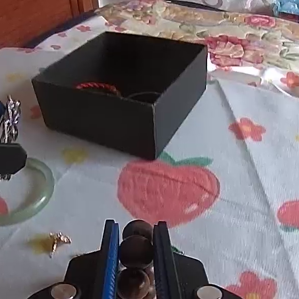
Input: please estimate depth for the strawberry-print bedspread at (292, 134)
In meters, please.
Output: Approx. 0.285 meters.
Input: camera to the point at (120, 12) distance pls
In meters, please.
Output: Approx. 1.300 meters.
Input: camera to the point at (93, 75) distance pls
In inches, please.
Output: Approx. 14.0 inches.
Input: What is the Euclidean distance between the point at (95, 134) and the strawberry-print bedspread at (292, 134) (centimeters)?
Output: Approx. 18.6 centimeters.
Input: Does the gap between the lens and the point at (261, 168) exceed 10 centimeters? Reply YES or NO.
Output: YES.
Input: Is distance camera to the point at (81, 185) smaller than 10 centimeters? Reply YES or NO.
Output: NO.
